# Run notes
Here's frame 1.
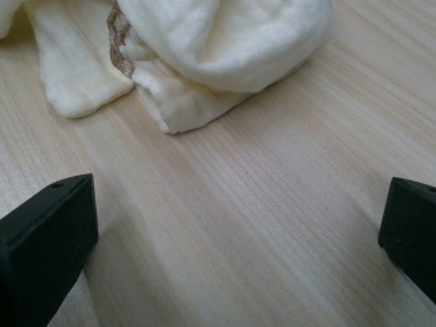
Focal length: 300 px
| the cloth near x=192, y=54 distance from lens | 4 in. |
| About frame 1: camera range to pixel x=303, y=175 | 4 in. |
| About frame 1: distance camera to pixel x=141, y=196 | 4 in. |
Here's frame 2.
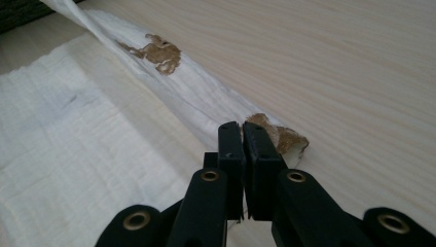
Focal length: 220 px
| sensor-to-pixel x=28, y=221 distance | 6 in. |
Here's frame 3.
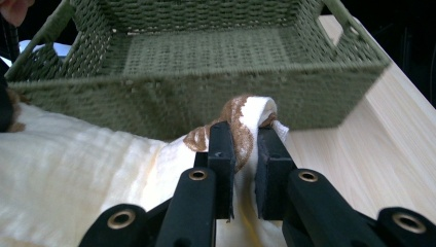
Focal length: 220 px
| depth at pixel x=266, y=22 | 18 in. |
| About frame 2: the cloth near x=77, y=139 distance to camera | 8 in. |
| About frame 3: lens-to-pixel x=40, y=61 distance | 10 in. |
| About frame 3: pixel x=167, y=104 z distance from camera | 10 in. |
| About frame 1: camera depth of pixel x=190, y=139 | 4 in. |
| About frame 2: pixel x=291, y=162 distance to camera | 6 in. |
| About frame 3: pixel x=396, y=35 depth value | 44 in. |
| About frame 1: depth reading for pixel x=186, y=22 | 4 in. |
